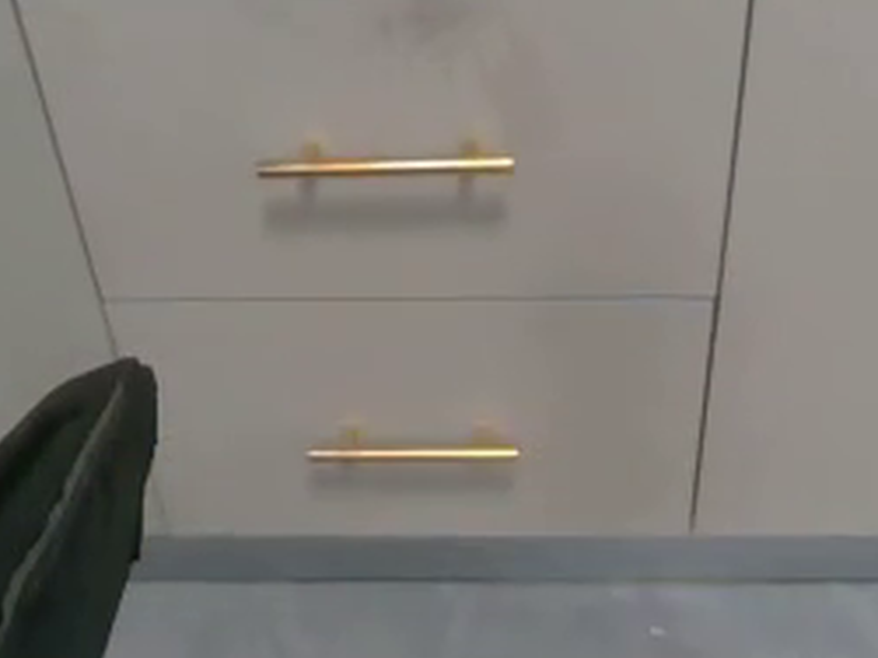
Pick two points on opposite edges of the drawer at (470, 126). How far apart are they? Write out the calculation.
Actual size: about 42.1 cm
Edge pixels: (57, 126), (732, 126)
Apparent size = 732 - 57 = 675 px
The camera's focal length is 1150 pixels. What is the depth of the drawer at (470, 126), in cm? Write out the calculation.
Distance = focal length * actual size / apparent size = 1150 * 42.1 / 675 = 71.7 cm
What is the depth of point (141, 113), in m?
0.705
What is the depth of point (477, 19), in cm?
67.1
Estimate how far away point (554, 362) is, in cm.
84.5
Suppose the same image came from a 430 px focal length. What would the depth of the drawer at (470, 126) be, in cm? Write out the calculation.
Distance = focal length * actual size / apparent size = 430 * 42.1 / 675 = 26.8 cm
